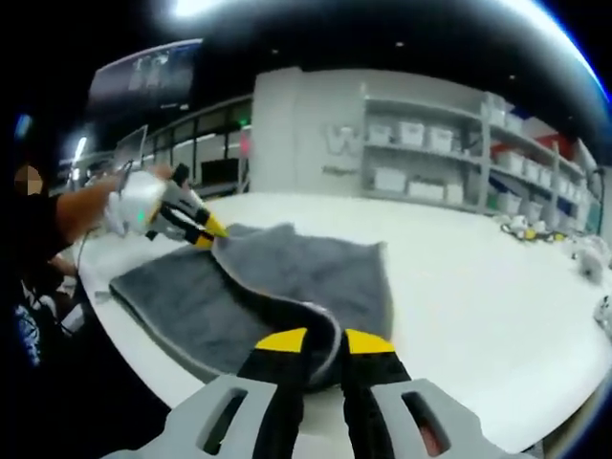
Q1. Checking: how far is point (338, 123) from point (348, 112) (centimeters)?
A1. 22.3 cm

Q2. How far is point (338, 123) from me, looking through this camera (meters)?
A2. 2.478 m

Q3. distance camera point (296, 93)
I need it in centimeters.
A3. 232.6 cm

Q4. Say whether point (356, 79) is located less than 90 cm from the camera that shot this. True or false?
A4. false

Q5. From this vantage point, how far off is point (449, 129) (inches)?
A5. 80.9 in

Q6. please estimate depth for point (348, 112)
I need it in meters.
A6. 2.398 m

